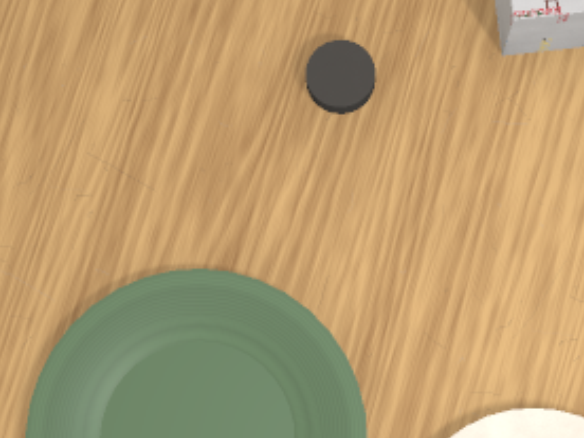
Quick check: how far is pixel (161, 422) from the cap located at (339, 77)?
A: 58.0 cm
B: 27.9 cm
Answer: B
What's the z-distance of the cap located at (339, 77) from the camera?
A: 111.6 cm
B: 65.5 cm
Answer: A
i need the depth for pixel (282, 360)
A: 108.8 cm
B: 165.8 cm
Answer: A
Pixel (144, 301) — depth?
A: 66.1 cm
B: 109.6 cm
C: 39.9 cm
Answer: B
